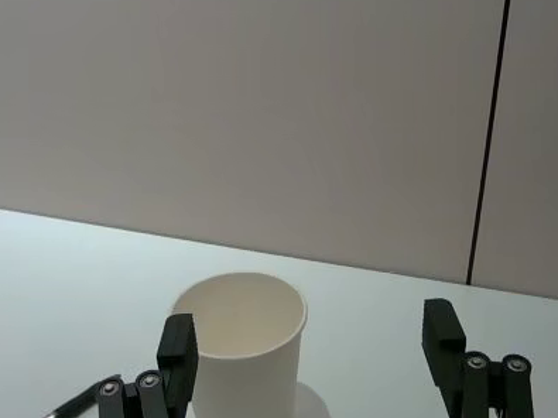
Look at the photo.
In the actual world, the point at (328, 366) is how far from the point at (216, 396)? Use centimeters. 16
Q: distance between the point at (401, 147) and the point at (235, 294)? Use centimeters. 23
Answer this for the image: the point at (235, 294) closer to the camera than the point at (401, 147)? yes
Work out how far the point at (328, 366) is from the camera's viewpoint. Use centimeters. 49
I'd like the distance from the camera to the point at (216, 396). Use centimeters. 36
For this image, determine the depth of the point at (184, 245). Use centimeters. 66
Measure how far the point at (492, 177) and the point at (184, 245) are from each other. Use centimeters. 35
